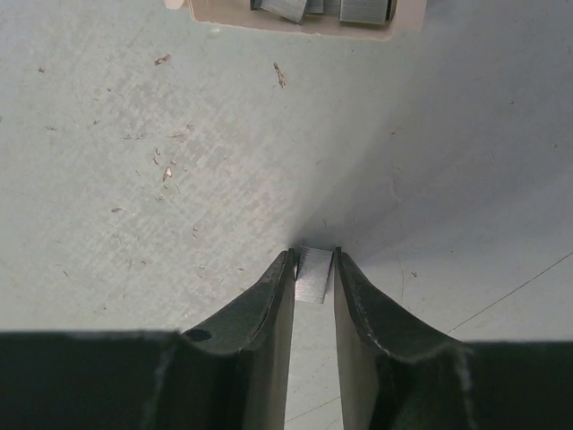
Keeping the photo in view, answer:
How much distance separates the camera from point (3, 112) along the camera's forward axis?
0.143m

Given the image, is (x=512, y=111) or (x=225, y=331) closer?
(x=225, y=331)

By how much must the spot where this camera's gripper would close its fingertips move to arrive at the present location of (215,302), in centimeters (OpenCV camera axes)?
(-4.2, 2.1, 2.3)

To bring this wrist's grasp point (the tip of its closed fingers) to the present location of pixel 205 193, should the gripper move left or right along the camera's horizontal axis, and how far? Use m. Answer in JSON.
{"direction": "left", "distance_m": 0.040}

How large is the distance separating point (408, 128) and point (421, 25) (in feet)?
0.108

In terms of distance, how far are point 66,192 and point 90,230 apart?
0.018 metres

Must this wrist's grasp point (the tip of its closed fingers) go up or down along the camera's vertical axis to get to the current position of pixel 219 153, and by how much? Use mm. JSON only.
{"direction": "up", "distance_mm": 38}

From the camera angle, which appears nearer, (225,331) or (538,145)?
(225,331)

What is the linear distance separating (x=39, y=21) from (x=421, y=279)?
157 millimetres

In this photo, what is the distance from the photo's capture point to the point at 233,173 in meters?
0.140

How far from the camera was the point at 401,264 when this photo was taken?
14.7 centimetres

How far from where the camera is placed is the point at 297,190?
0.139m

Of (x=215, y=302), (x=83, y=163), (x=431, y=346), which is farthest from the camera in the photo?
(x=215, y=302)

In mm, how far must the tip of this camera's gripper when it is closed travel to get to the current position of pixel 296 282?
13

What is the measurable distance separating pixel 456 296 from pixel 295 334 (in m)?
0.071

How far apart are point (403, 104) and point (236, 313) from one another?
80 millimetres

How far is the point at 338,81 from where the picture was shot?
118 millimetres

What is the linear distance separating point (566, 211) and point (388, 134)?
0.224ft

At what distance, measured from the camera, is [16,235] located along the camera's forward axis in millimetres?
171

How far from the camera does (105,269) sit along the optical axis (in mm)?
173

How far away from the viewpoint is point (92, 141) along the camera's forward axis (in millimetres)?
143

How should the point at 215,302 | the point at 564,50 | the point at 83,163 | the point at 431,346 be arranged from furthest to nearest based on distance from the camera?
1. the point at 215,302
2. the point at 83,163
3. the point at 564,50
4. the point at 431,346

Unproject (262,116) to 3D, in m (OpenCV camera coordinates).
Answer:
(-0.007, -0.032, 0.128)

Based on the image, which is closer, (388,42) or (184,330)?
(388,42)

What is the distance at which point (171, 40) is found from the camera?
0.397 feet

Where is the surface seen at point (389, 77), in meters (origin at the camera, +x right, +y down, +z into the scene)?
(0.031, -0.042, 0.115)

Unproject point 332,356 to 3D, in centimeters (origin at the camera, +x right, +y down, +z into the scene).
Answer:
(2.2, 6.6, 17.8)
